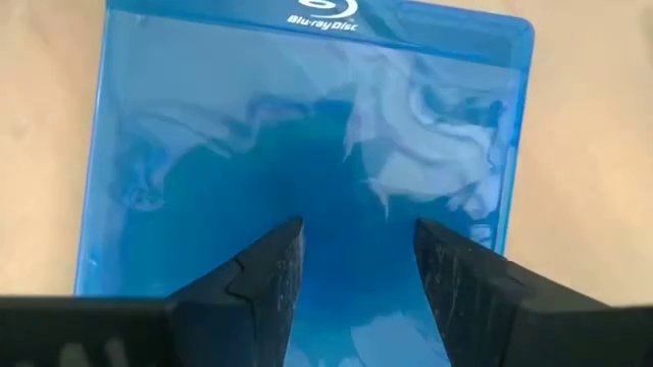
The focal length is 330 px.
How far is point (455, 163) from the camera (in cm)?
10.4
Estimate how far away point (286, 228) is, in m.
0.099
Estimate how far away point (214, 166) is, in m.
0.101
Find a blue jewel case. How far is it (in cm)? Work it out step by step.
Pixel: (306, 153)
Edge pixels: (90, 154), (510, 201)
Size in pixels = √((510 - 90)² + (201 - 154)²) = 423 px
Real size ≈ 12.8 cm
Depth = focal length · real size / size in pixels = 330 · 12.8 / 423 = 10.0 cm
